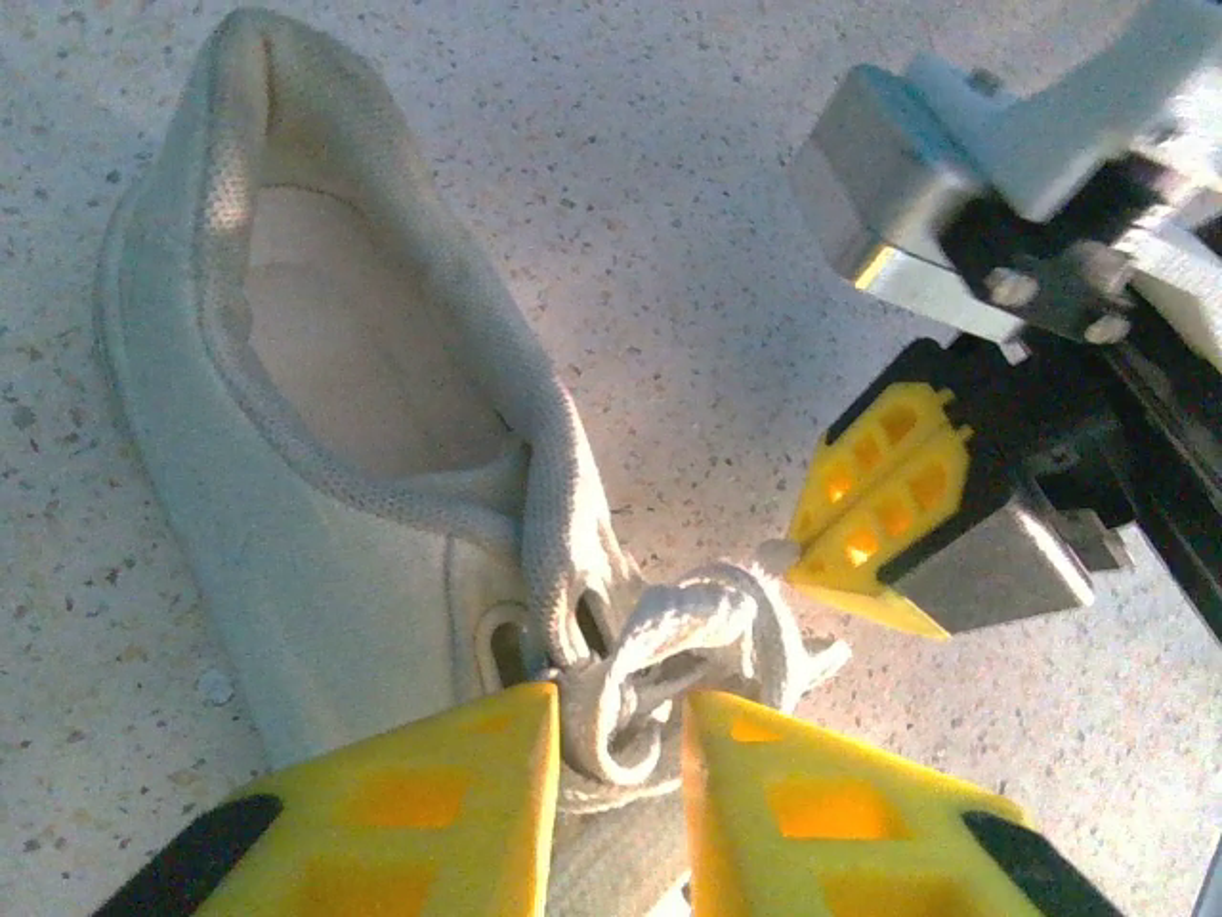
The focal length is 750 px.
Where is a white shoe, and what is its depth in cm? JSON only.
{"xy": [287, 574], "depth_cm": 11.5}
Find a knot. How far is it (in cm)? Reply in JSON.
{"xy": [667, 654], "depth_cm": 10.7}
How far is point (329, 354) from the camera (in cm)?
17.8
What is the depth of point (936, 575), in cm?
16.3
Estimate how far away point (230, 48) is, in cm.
10.7
